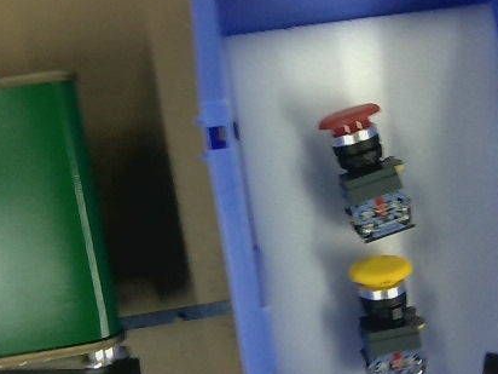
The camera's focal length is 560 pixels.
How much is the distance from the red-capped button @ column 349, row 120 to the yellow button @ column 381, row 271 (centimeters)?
Estimated: 9.4 cm.

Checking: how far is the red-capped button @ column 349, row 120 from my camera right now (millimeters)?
Estimated at 324 mm.

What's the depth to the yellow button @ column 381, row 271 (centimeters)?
I'd say 33.9 cm.

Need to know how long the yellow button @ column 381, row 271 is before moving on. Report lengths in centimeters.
Roughly 3.8 cm at its longest.

